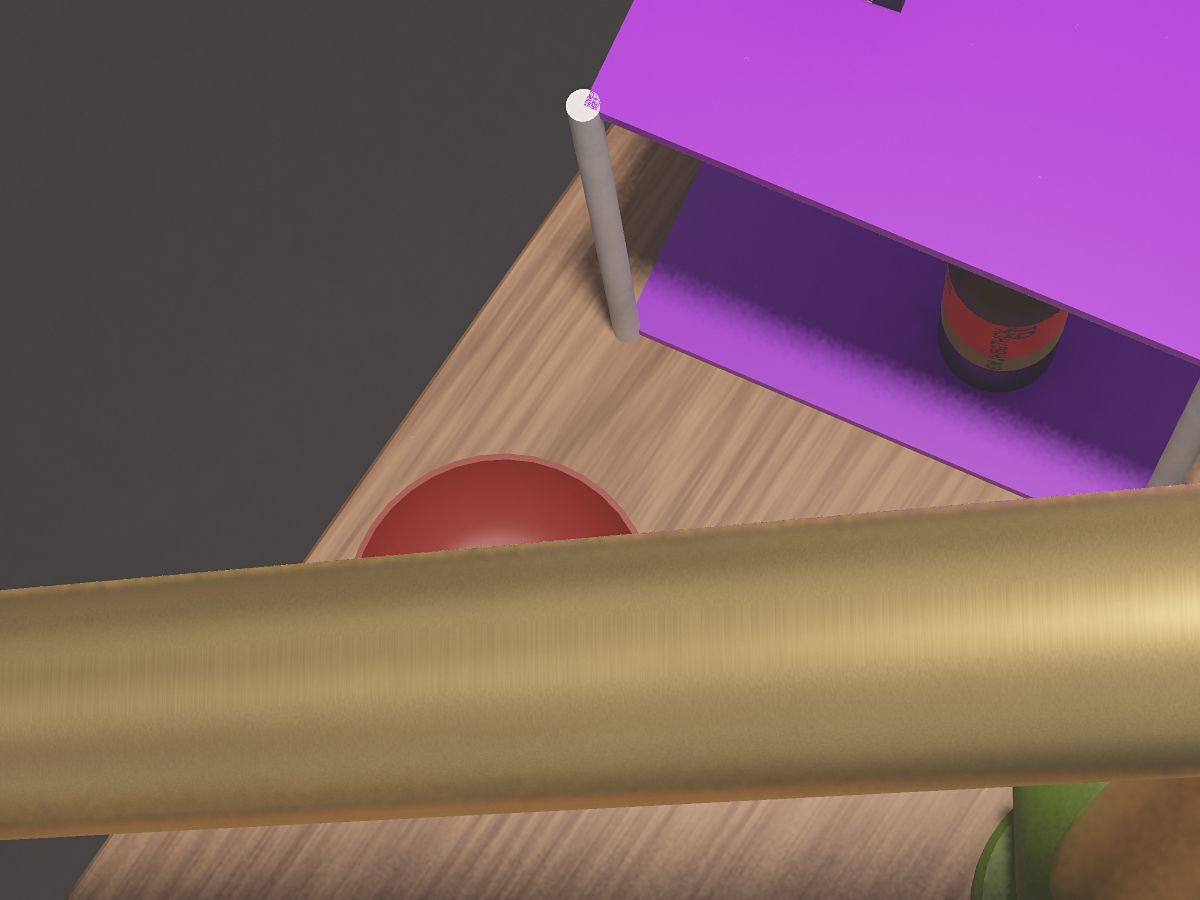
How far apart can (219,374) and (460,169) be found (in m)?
0.255

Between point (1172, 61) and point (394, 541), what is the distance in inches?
18.67

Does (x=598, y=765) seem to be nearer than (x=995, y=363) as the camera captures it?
Yes

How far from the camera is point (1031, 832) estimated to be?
130.1 centimetres

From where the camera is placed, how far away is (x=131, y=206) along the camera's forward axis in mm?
2423

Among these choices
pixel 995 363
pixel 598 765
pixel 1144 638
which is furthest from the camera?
pixel 995 363

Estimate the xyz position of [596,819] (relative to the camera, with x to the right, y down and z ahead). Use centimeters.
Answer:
(-0.2, 17.9, 144.7)

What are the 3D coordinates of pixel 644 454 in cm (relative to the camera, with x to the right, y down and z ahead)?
(2.2, 0.2, 149.0)

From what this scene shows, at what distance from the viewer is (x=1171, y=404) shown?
4.825ft

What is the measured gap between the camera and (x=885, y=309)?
1492 mm

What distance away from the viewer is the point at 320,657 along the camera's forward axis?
2.522 ft

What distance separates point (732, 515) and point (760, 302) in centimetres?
10.9

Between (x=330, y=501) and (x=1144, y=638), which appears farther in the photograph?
(x=330, y=501)

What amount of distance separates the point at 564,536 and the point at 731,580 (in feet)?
2.435

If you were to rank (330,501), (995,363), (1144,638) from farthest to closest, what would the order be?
(330,501), (995,363), (1144,638)

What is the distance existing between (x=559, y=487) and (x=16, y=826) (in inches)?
26.02

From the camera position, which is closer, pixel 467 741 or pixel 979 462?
pixel 467 741

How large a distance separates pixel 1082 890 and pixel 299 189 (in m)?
1.351

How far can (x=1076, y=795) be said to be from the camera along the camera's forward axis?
50.62 inches

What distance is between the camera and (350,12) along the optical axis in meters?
2.452

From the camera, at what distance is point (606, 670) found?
73.7 centimetres

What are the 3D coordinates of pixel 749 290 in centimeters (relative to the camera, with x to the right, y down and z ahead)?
(7.5, -8.0, 149.8)

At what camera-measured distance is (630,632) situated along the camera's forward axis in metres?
0.737
